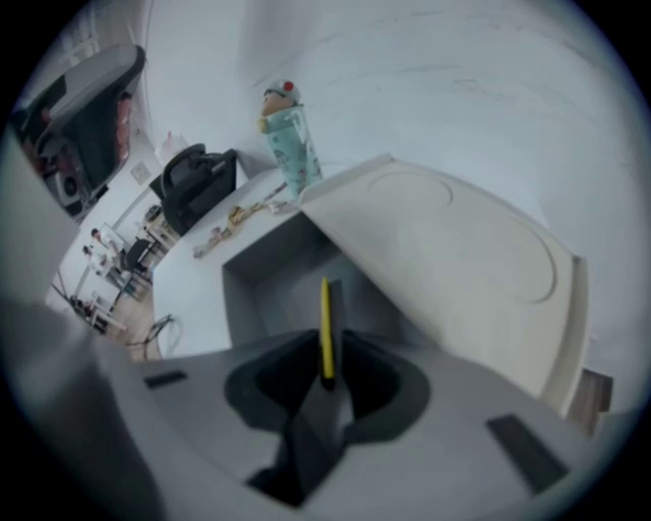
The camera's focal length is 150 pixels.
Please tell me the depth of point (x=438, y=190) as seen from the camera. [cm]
11.3 centimetres

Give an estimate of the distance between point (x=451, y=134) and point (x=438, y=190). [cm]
22.4 centimetres

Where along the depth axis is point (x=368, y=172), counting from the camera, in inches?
6.3 inches

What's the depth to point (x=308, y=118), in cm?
32.8 centimetres

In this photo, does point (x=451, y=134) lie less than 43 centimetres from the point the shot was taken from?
yes

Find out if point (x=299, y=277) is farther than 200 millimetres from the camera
no

